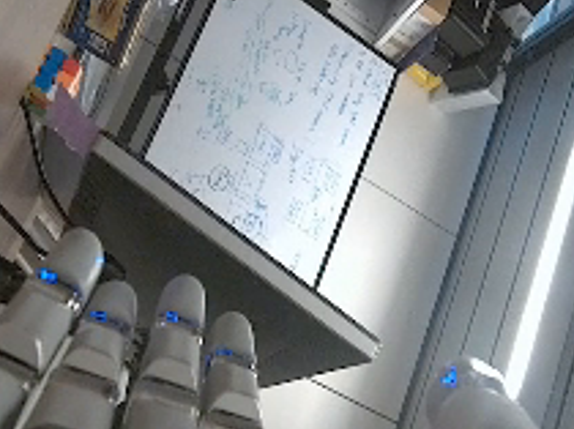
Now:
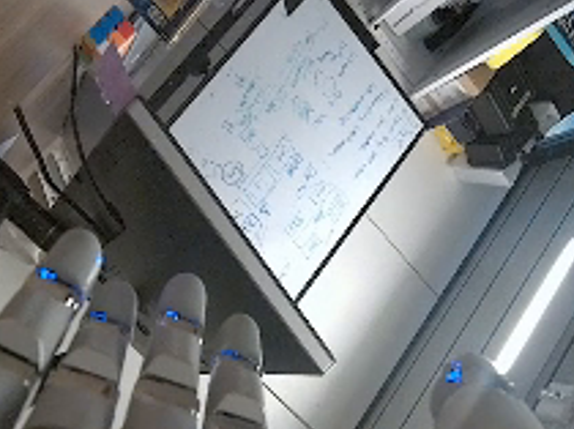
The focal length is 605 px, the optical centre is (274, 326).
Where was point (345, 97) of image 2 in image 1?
[310, 67]
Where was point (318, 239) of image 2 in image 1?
[321, 217]
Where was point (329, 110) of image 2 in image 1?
[298, 86]
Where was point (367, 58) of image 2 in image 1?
[322, 21]
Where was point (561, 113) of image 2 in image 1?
[532, 11]
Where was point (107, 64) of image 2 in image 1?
[62, 109]
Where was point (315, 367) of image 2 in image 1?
[361, 355]
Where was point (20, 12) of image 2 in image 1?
out of view
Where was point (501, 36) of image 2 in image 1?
out of view
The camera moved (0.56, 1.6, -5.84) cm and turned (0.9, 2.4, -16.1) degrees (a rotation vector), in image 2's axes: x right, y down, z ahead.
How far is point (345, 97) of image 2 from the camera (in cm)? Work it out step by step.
Same point in image 1: (310, 67)
Lens distortion: small, but non-square pixels can throw off triangulation
Depth ≈ 240.3 cm
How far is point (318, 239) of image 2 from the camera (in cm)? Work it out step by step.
Same point in image 1: (321, 217)
Lens distortion: small, but non-square pixels can throw off triangulation
Depth ≈ 240.8 cm
